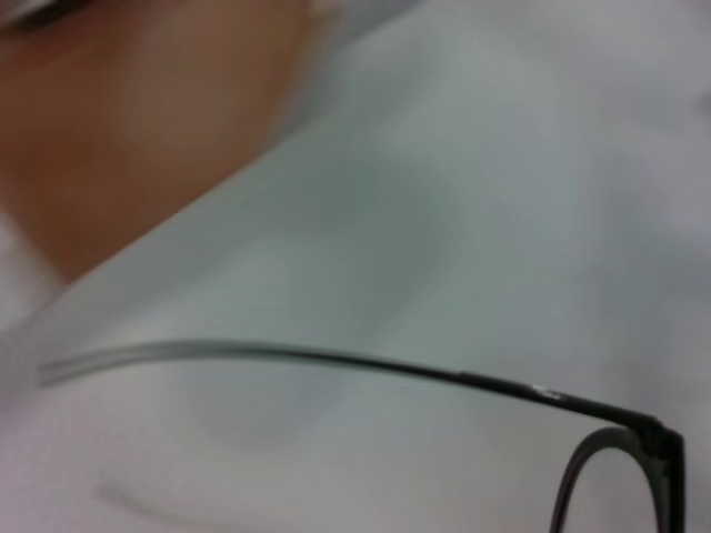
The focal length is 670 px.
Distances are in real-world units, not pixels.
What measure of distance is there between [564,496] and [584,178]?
0.702ft

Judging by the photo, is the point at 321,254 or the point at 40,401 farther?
the point at 321,254

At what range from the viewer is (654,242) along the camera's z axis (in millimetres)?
444

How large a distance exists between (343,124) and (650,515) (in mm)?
252

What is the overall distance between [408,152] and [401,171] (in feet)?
0.050

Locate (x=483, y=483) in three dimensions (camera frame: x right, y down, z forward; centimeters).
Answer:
(5.3, 9.4, 29.4)

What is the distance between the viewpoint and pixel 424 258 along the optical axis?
0.348m

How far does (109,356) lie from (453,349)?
0.156 metres

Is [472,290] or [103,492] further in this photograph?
[472,290]

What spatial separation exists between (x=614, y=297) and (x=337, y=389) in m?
0.190

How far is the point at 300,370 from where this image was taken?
11.42 inches

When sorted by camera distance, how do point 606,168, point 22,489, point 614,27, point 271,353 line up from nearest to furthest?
point 22,489
point 271,353
point 606,168
point 614,27

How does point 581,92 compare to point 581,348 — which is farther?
point 581,92

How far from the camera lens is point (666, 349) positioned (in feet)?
1.292

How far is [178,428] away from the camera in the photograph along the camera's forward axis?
256mm

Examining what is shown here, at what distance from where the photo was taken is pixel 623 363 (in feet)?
1.217

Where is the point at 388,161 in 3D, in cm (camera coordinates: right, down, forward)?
(1.4, -5.8, 36.5)

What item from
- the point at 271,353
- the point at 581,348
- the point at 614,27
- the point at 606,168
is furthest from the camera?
the point at 614,27

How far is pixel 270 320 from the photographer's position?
29.3 cm

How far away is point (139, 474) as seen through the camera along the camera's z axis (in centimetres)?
24.3

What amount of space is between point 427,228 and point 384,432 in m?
0.118

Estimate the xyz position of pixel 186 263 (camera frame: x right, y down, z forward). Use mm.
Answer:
(-75, -2, 286)

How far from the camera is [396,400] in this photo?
0.299 m
